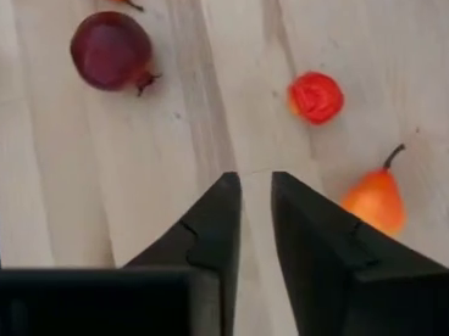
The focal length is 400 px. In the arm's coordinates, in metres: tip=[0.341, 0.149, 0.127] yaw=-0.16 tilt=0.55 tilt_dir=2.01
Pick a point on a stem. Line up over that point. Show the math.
Stem: at (402, 147)
Where the gripper would land: (306, 169)
Gap right in the image: about 0.052 m
Gap up in the image: about 0.012 m
Image right, in the arm's axes = (cos(yaw), sin(yaw)) = (cos(-0.16), sin(-0.16)) = (0.987, -0.159)
Image up, in the arm's axes = (-sin(yaw), cos(yaw)) = (0.159, 0.987)
Move = gap right * image right + gap up * image up = 0.052 * (0.987, -0.159) + 0.012 * (0.159, 0.987) = (0.053, 0.004) m
New position = tip + move = (0.341, 0.149) + (0.053, 0.004) = (0.394, 0.153) m
Length of the move = sqrt(0.053^2 + 0.004^2) = 0.053 m
Lined up to begin with (within 0.02 m)? 0.053 >= 0.02, so no
